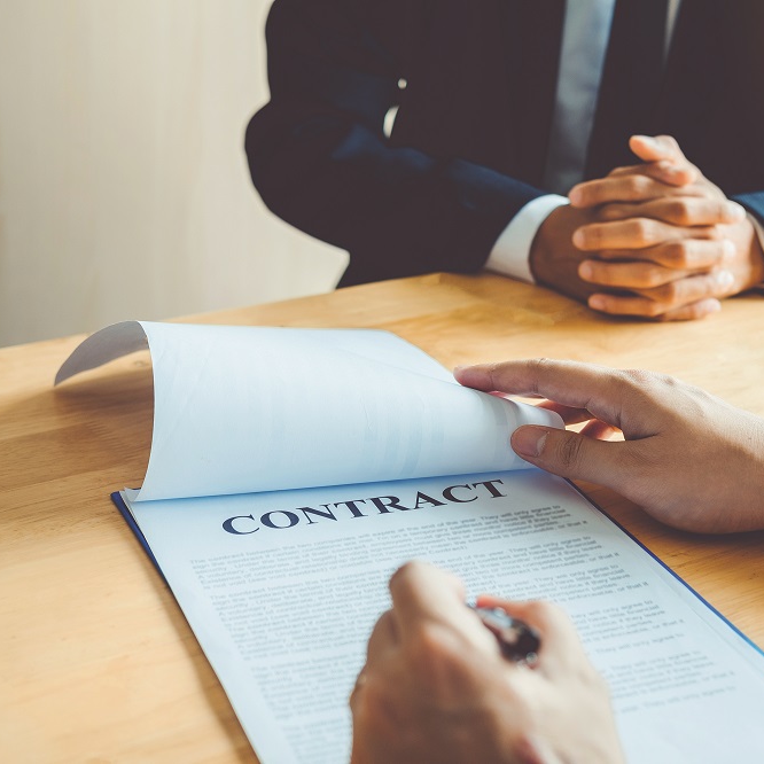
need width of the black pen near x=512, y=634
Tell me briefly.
About 12 mm, judging by the image.
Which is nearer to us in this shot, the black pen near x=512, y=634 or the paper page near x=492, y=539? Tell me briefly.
The black pen is the nearer one.
